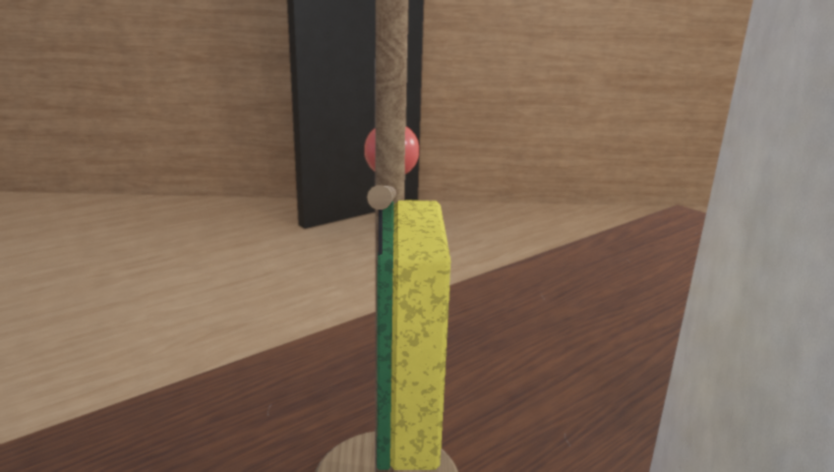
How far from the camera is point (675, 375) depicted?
0.38 m

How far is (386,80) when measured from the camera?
360 mm

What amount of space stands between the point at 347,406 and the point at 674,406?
320 millimetres

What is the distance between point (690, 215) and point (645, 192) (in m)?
2.11

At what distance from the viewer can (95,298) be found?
6.826ft

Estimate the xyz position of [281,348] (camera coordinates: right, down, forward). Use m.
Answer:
(-0.150, 0.125, 0.678)

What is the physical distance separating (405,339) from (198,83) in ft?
9.58

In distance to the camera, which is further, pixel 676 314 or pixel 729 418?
pixel 676 314

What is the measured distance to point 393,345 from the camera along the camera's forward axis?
0.25 meters

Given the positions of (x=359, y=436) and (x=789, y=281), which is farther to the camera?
(x=359, y=436)

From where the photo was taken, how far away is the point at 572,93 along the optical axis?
9.572 ft

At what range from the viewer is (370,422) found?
569 millimetres

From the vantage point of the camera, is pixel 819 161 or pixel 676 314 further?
pixel 676 314

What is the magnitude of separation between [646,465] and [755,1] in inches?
15.24

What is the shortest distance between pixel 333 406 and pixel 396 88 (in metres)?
0.34

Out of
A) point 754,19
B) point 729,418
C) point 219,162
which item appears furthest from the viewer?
point 219,162

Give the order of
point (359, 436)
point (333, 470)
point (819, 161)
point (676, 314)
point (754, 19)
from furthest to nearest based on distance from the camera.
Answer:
point (676, 314) > point (359, 436) > point (333, 470) > point (754, 19) > point (819, 161)

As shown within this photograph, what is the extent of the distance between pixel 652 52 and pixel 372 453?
9.177 feet

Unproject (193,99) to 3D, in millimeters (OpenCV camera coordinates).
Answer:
(-1060, -645, 2903)

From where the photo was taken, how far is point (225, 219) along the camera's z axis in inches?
109.88

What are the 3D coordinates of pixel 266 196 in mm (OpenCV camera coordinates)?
(-761, -201, 3091)

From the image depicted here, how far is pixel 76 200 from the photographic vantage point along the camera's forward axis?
2979 millimetres

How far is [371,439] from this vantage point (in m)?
0.53
